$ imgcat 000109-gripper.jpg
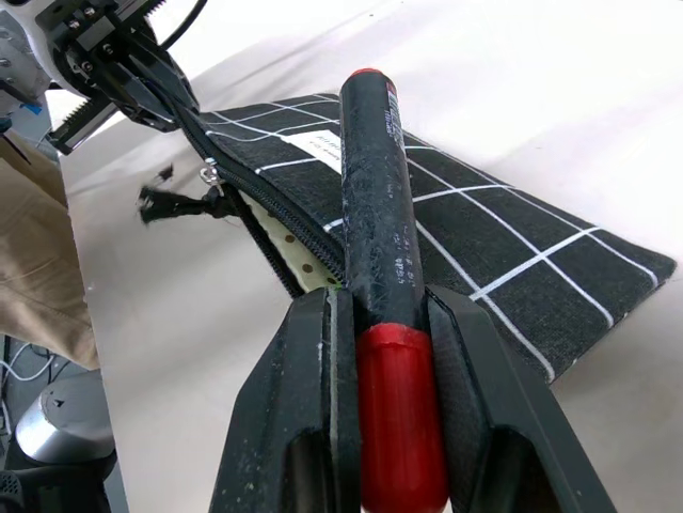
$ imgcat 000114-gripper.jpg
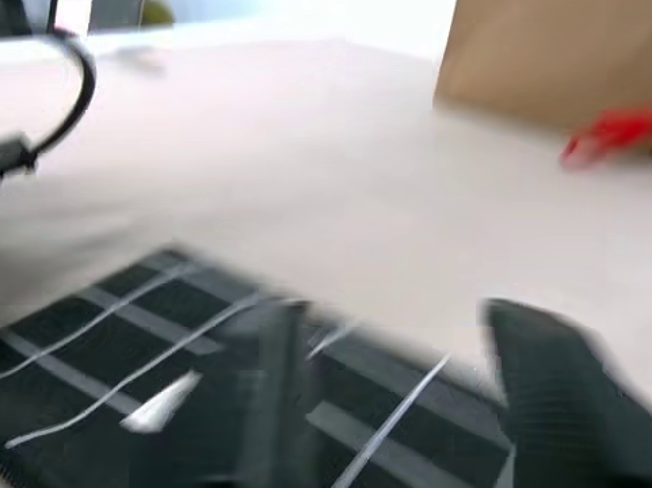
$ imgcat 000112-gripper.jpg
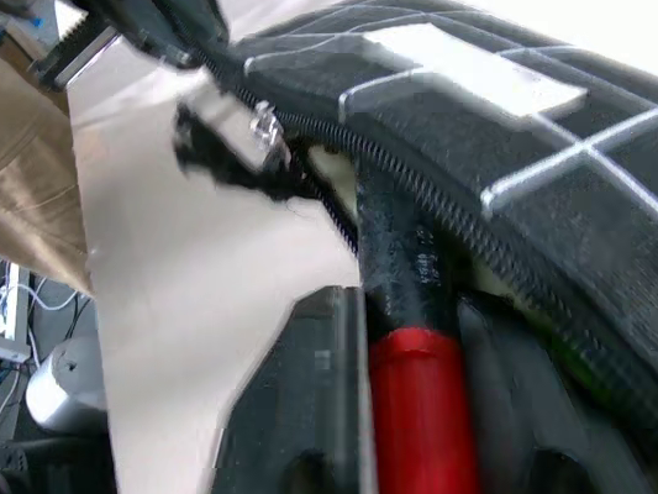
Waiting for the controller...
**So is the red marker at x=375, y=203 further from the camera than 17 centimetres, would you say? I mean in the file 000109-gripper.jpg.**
no

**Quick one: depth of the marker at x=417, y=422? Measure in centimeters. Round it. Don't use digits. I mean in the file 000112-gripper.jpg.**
seven centimetres

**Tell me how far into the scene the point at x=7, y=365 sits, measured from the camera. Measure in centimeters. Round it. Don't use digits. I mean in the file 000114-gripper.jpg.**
nineteen centimetres

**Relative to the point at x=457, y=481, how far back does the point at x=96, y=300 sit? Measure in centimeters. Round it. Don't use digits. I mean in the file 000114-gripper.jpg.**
seven centimetres

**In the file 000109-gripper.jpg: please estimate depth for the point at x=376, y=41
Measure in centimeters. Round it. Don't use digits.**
thirty-three centimetres

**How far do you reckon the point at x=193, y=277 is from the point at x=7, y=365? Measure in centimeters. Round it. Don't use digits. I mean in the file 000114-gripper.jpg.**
eight centimetres

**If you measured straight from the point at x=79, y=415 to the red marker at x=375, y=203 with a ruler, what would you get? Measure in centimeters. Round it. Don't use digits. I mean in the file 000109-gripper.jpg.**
thirty-nine centimetres

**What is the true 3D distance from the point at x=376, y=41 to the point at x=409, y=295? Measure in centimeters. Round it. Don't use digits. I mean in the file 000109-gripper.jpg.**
thirty centimetres

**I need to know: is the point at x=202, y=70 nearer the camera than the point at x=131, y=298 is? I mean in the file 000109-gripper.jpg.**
no

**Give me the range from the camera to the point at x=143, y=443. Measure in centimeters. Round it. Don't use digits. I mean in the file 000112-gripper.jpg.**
twenty-one centimetres

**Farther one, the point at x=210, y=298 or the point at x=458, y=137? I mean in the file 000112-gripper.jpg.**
the point at x=210, y=298

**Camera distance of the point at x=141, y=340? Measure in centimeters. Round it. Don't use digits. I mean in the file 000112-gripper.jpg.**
twenty-four centimetres

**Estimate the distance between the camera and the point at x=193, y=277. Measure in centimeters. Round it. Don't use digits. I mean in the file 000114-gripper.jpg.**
twenty-five centimetres

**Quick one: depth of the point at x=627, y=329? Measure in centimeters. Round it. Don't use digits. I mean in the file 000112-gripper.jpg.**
six centimetres

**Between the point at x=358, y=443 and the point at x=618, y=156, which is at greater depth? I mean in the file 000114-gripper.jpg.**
the point at x=618, y=156

